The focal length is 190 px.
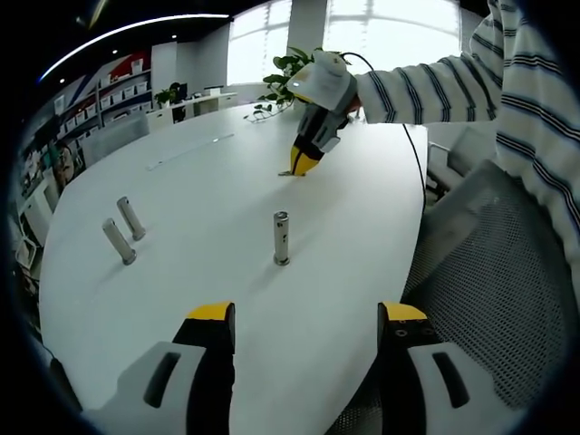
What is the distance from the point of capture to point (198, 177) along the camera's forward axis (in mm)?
336

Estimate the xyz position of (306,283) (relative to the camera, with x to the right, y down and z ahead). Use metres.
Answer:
(0.004, 0.063, 0.190)

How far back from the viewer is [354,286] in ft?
0.62

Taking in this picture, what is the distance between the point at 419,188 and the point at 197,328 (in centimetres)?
45.0

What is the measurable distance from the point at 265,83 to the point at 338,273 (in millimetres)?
3523

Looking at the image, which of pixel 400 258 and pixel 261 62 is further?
pixel 261 62

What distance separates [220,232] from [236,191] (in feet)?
0.31

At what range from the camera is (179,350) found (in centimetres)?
5.2

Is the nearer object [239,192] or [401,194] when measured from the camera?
[239,192]

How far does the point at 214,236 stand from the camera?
226 mm

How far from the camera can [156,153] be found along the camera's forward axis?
451 mm

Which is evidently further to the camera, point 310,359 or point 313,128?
point 313,128

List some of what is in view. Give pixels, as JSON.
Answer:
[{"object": "sleeve", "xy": [435, 76]}]

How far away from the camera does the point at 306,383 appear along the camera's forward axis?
114mm

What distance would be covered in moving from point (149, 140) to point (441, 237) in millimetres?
1049

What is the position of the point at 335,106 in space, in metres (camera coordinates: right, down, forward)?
(0.042, -0.146, 0.210)

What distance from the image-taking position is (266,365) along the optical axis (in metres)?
0.12

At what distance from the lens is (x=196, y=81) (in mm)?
3485
